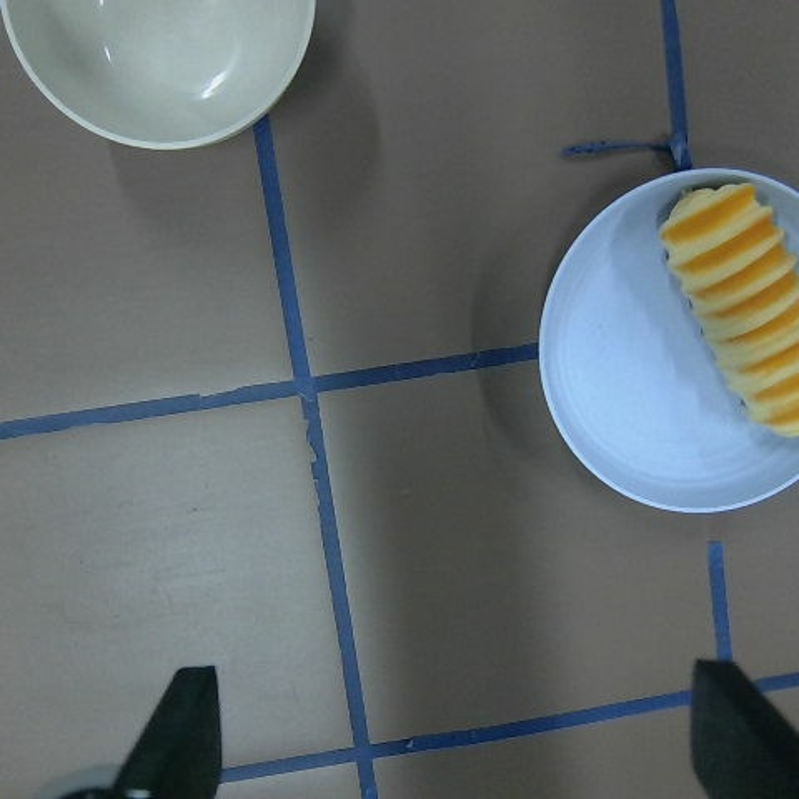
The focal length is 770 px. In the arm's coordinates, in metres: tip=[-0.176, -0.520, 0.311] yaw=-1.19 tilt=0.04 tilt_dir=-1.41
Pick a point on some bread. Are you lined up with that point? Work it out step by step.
Bread: at (773, 340)
Where the gripper would land: (392, 438)
Error right in the image ≈ 0.213 m
Error up in the image ≈ 0.058 m
Image right, in the arm's axes = (cos(yaw), sin(yaw)) = (cos(-1.19), sin(-1.19)) = (0.372, -0.928)
Image up, in the arm's axes = (-sin(yaw), cos(yaw)) = (0.928, 0.372)
Move = error right × image right + error up × image up = 0.213 × (0.372, -0.928) + 0.058 × (0.928, 0.372) = (0.133, -0.176) m
New position = tip + move = (-0.176, -0.520) + (0.133, -0.176) = (-0.043, -0.696) m
Length of the move = √(0.133² + (-0.176)²) = 0.221 m
Lined up (within 0.02 m)? 0.221 ≥ 0.02, so no
